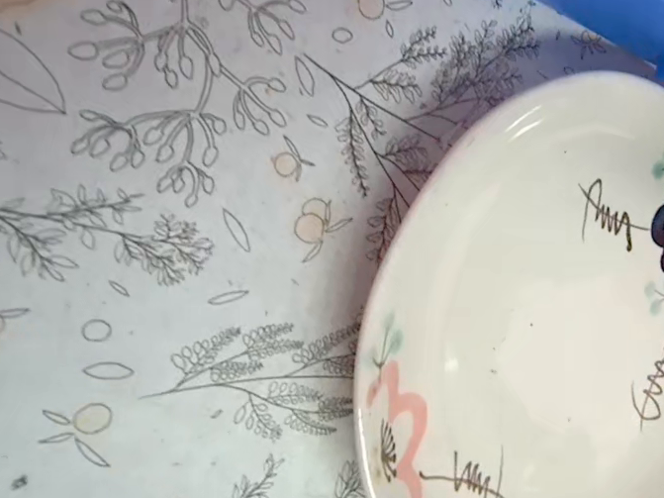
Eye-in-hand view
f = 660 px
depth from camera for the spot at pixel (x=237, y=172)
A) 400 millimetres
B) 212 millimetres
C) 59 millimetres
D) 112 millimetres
B
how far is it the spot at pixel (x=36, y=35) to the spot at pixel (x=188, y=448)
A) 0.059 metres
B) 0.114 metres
B
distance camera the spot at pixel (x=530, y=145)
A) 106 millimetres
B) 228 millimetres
B
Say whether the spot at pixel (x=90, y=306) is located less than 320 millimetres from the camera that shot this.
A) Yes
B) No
A
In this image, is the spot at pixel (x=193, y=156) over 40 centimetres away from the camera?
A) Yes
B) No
B
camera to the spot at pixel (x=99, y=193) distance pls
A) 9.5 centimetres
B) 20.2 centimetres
B
